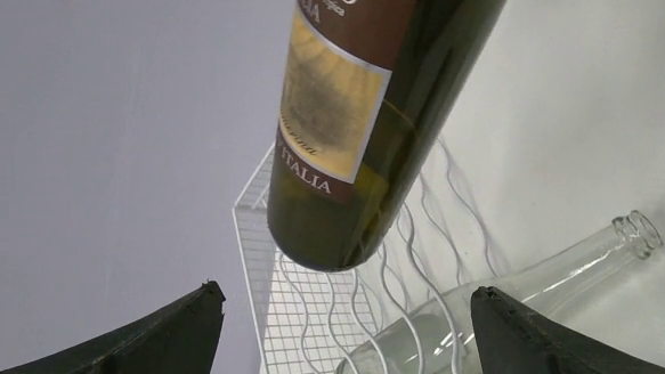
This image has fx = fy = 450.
<question>If we only count the gripper's forward direction, how far is the label near column 350, row 17 from the fingertips? Use a full sentence.</question>
<answer>The gripper's remaining advance to be level with the label near column 350, row 17 is 6.8 cm.</answer>
<question>What's the distance from the claw tips to the bottle near column 389, row 37? Use a full sentence.</question>
<answer>The straight-line distance between the gripper tips and the bottle near column 389, row 37 is 8.8 cm.</answer>
